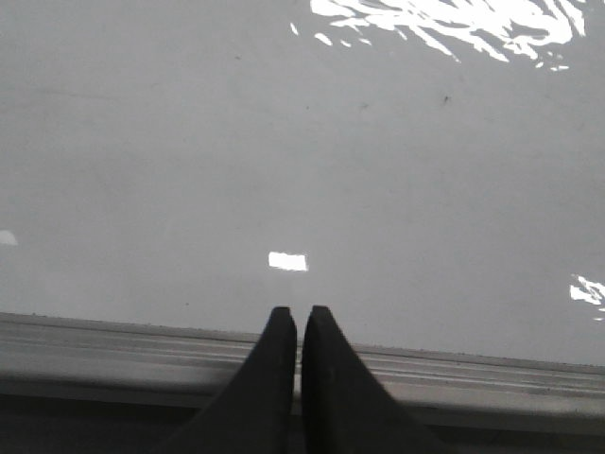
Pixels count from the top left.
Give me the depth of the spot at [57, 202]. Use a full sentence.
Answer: Along the camera's viewing axis, the spot at [57, 202] is 6.2 inches out.
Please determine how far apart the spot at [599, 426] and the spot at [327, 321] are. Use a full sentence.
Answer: Measured point to point, the spot at [599, 426] and the spot at [327, 321] are 5.7 inches apart.
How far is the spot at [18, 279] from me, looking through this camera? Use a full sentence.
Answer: The z-distance from the camera to the spot at [18, 279] is 6.2 inches.
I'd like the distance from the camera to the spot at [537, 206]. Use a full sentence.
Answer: The camera is separated from the spot at [537, 206] by 7.1 inches.
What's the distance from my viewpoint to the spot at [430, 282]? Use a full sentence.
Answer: By my estimate, the spot at [430, 282] is 6.8 inches from the camera.
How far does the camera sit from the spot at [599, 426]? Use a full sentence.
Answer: Measured from the camera, the spot at [599, 426] is 7.0 inches away.
